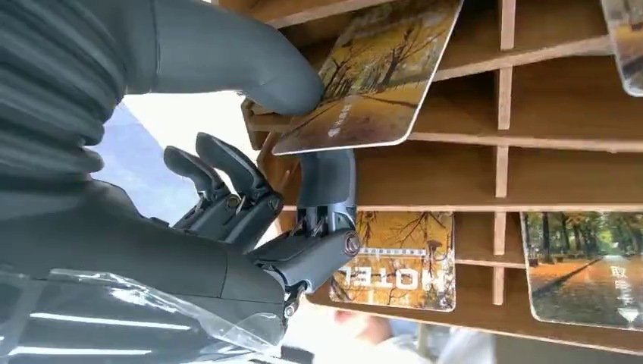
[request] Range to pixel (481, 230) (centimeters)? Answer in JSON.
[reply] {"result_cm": 13.4}
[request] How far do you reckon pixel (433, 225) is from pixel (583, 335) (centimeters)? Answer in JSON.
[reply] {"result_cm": 6.6}
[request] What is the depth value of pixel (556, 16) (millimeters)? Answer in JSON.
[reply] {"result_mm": 97}
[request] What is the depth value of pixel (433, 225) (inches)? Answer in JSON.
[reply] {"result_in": 5.4}
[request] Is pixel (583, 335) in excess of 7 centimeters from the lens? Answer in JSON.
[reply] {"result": true}
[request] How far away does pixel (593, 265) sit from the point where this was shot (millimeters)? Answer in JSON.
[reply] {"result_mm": 114}
